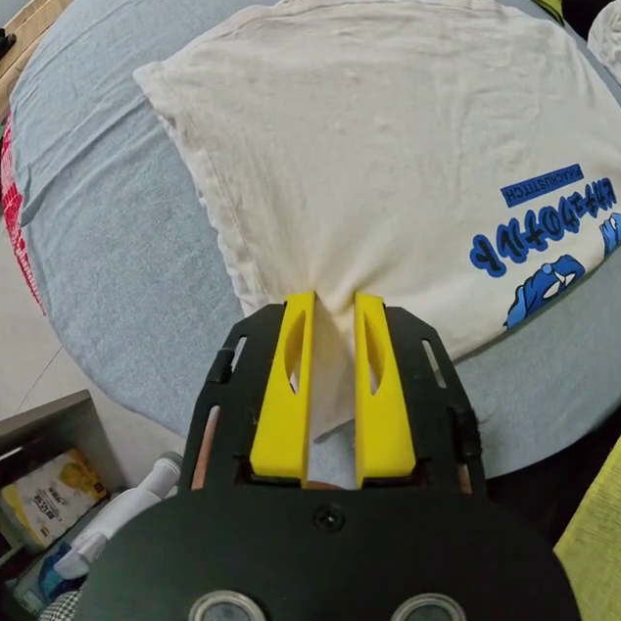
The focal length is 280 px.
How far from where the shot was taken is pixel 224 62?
18.7 centimetres

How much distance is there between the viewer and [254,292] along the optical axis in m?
0.193

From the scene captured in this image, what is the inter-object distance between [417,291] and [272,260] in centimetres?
11.0

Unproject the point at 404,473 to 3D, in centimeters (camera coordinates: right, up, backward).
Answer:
(2.3, -4.2, -6.1)

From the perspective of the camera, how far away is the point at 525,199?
0.203 m

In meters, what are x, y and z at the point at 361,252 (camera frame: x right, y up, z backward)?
(0.038, 0.043, -0.198)

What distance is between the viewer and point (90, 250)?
20.8 cm

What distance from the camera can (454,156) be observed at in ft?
0.663

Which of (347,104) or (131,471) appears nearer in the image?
(347,104)

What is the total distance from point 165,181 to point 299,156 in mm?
119

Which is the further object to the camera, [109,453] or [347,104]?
[109,453]

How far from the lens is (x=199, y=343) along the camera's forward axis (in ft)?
0.683

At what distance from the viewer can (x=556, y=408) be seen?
0.685ft

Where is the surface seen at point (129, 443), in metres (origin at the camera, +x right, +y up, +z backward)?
(-0.873, -0.633, -1.083)

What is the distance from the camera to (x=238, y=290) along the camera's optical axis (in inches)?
7.74

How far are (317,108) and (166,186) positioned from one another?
0.147 meters

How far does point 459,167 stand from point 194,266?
0.242m

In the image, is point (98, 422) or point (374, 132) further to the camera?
point (98, 422)

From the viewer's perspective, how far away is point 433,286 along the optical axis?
0.198 meters

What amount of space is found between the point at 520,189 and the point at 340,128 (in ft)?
0.601
